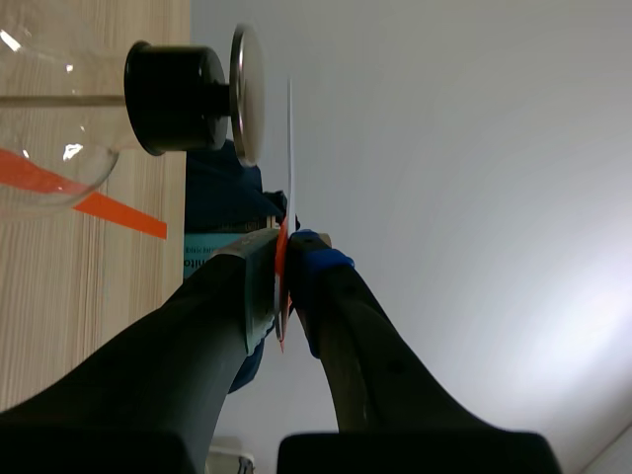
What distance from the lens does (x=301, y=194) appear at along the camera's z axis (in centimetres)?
109.4

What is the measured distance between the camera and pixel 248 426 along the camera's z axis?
5.959ft

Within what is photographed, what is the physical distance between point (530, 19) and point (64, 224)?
3.302 feet

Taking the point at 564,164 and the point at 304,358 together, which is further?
the point at 304,358

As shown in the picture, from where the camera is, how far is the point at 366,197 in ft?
3.61

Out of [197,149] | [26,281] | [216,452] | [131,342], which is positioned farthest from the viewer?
[216,452]

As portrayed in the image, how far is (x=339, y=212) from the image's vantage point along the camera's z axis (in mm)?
1130

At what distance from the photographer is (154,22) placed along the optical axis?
430 mm

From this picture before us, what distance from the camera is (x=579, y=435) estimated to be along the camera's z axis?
6.123 feet

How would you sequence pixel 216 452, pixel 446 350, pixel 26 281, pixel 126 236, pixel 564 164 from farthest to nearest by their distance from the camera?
1. pixel 216 452
2. pixel 446 350
3. pixel 564 164
4. pixel 126 236
5. pixel 26 281

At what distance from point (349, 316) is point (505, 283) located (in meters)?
1.35

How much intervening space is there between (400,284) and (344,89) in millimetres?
659

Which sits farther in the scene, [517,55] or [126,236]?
[517,55]

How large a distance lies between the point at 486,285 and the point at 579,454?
143.4cm

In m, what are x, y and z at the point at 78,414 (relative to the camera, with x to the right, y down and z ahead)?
(-0.034, 0.025, 0.053)

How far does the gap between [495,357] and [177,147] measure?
5.361 ft

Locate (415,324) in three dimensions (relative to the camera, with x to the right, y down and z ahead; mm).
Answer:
(336, 323, 1395)

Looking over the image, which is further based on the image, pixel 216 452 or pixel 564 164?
pixel 216 452

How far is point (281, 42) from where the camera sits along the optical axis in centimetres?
87.8

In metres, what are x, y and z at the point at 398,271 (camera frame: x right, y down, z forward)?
(0.246, 0.117, 1.251)

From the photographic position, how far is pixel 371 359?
0.07m

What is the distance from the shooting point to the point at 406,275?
49.71 inches

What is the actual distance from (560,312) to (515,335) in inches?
6.80
